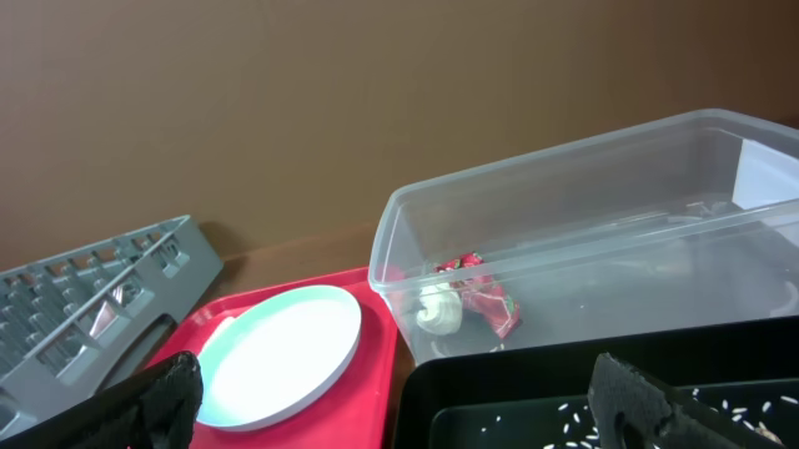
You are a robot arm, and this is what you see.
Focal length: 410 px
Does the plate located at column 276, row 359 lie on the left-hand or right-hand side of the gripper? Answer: Left
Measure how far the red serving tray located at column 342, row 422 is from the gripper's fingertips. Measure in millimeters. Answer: 255 millimetres
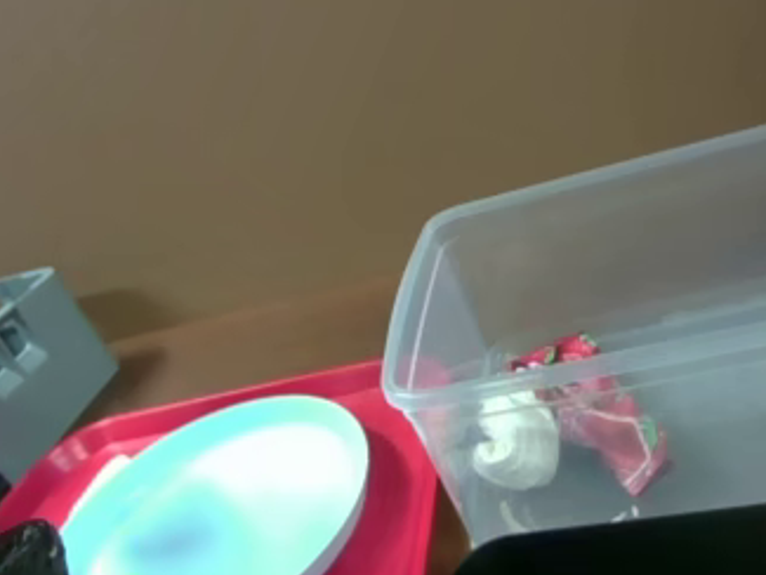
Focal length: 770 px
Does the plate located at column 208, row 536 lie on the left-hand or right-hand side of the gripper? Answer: Left
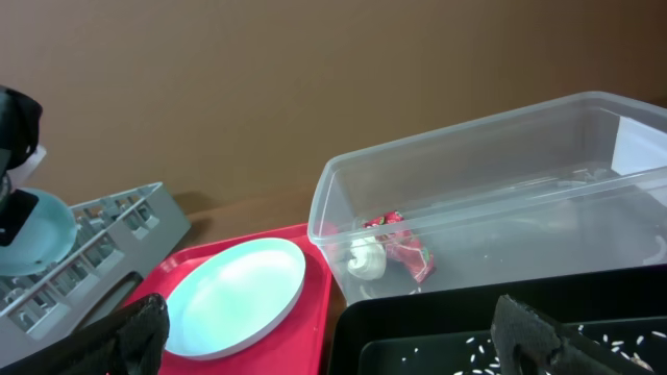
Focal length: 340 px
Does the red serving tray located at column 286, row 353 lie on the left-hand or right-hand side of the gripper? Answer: Left
